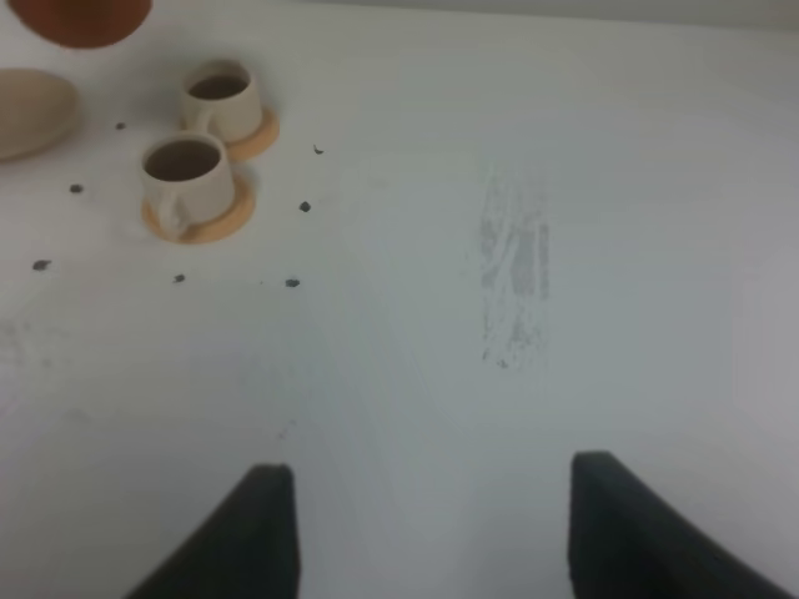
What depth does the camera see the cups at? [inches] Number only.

19.5

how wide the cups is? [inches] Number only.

2.2

